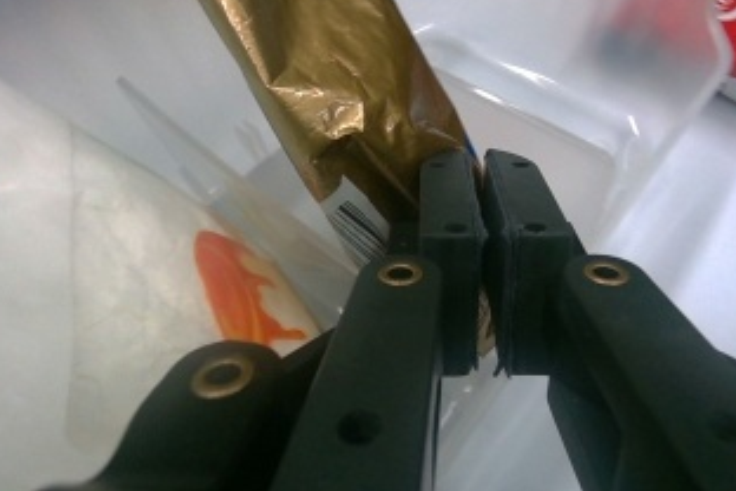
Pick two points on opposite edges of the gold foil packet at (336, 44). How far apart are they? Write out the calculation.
Real span ≈ 3.2 cm
Endpoints: (254, 95), (397, 7)
Span in pixels = sqrt((397 - 254)^2 + (95 - 7)^2) = 168 px
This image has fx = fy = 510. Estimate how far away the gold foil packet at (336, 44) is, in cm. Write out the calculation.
Depth = focal length * real span / span in pixels = 510 * 3.2 / 168 = 9.7 cm
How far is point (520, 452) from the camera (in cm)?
14.5
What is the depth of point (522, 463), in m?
0.14
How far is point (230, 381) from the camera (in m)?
0.06
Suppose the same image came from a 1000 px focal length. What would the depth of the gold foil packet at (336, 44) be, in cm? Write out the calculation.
Depth = focal length * real span / span in pixels = 1000 * 3.2 / 168 = 19.0 cm
